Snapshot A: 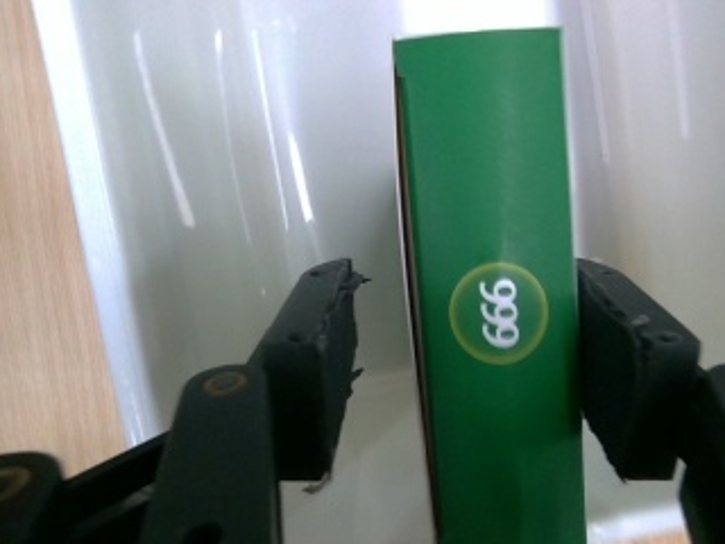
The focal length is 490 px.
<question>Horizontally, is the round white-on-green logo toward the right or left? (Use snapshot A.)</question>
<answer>Right</answer>
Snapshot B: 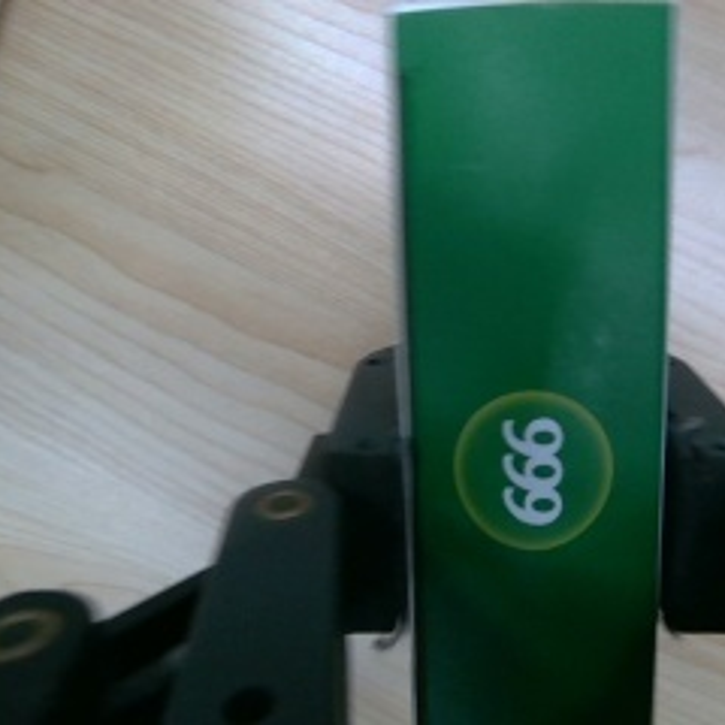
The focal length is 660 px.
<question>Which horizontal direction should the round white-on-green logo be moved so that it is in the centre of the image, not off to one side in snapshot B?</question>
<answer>Left</answer>
